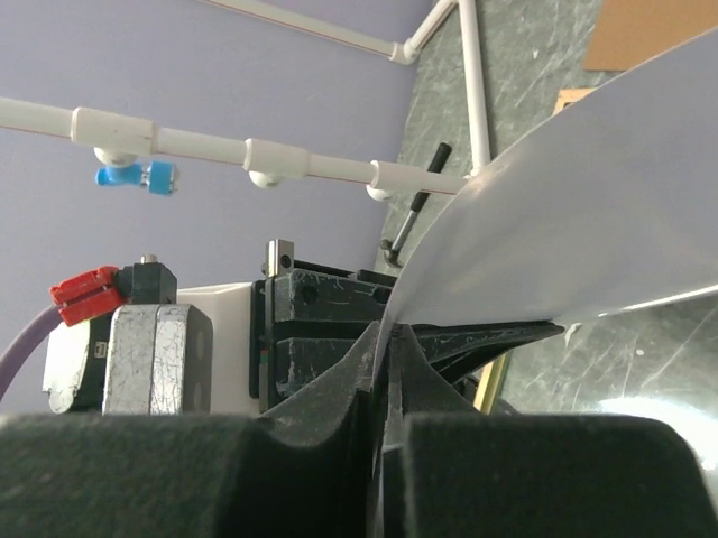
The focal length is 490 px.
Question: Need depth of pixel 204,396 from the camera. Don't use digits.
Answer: One hundred eighty-one millimetres.

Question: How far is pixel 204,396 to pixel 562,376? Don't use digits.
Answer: Four hundred forty-four millimetres.

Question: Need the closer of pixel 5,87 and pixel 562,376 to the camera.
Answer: Pixel 562,376.

